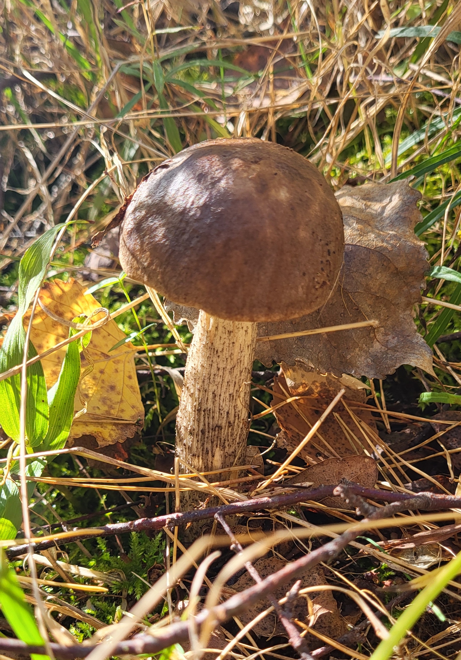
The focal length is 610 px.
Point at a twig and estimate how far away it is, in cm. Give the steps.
Pixel: (234, 510)
Endpoints: (3, 543), (456, 497)
Apparent size = √((456 − 3)² + (543 − 497)²) = 455 px
Actual size ≈ 12.8 cm
Depth = focal length × actual size / apparent size = 610 × 12.8 / 455 = 17.2 cm
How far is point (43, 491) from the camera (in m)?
0.211
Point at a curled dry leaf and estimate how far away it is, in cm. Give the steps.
Pixel: (361, 291)
Endpoints: (311, 365), (418, 193)
Apparent size = √((418 − 311)² + (365 − 193)²) = 203 px
Actual size ≈ 6.5 cm
Depth = focal length × actual size / apparent size = 610 × 6.5 / 203 = 19.5 cm
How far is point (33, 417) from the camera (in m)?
0.179
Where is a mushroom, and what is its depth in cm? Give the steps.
Pixel: (230, 271)
Endpoints: (204, 471), (246, 138)
Apparent size = √((246 − 204)² + (471 − 138)²) = 336 px
Actual size ≈ 8.7 cm
Depth = focal length × actual size / apparent size = 610 × 8.7 / 336 = 15.8 cm
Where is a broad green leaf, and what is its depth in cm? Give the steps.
Pixel: (63, 400)
Endpoints: (53, 449), (88, 332)
Apparent size = √((88 − 53)² + (449 − 332)²) = 122 px
Actual size ≈ 3.6 cm
Depth = focal length × actual size / apparent size = 610 × 3.6 / 122 = 18.0 cm
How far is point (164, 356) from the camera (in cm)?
24.9
